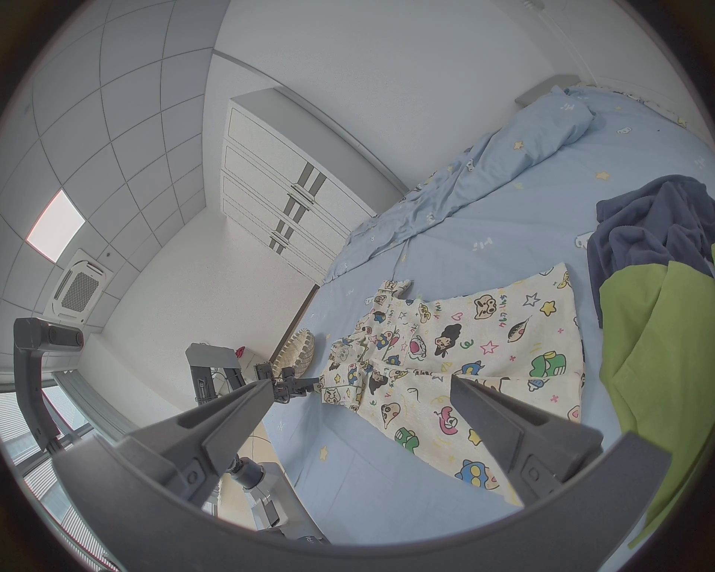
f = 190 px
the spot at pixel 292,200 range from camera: 1595 mm
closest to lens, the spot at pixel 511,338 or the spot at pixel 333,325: the spot at pixel 511,338
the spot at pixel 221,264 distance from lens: 3095 mm
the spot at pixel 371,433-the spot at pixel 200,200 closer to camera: the spot at pixel 371,433
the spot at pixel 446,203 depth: 592 mm
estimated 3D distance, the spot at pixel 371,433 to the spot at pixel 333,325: 516 mm
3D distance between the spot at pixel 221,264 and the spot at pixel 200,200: 1357 mm
